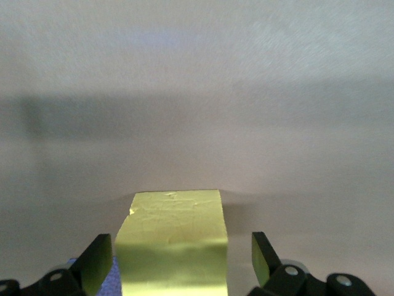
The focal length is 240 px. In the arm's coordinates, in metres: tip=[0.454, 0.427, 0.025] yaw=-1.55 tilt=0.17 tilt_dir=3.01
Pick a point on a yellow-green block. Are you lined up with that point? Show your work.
Yellow-green block: pixel (174, 243)
Spot straight below the gripper: (182, 236)
Gap right in the image ≈ -0.001 m
Gap up in the image ≈ 0.022 m (as if seen from straight overhead; perspective puts the point's pixel below the landing spot)
Image right, in the arm's axes = (cos(yaw), sin(yaw)) = (cos(-1.55), sin(-1.55)) = (0.021, -1.000)
Image up, in the arm's axes = (-sin(yaw), cos(yaw)) = (1.000, 0.021)
Move = gap right · image right + gap up · image up = -0.001 · (0.021, -1.000) + 0.022 · (1.000, 0.021) = (0.022, 0.001) m
Goal = tip + move = (0.454, 0.427) + (0.022, 0.001) = (0.476, 0.428) m
Distance to move = √(0.022² + 0.001²) = 0.022 m
Lined up (within 0.02 m)? 0.022 ≥ 0.02, so no
